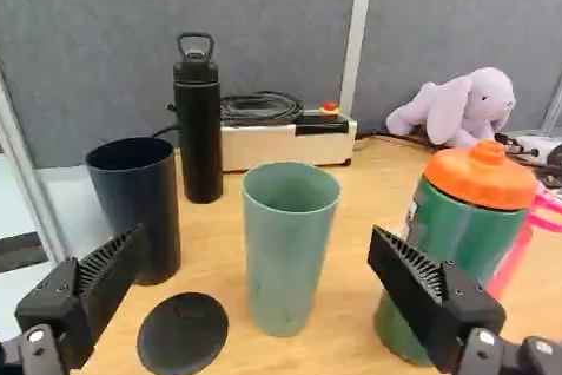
What does the green cup measure across, in cm? Reply in plain English.
Roughly 7.0 centimeters.
Camera distance of the dark disc, in cm? Reply in plain English.
29.5 centimeters or so.
Determine the length of the green cup. [cm] Reply in plain English.
17.3 centimeters, roughly.
Range to the green cup, in cm? Reply in plain English.
Looks like 29.9 centimeters.
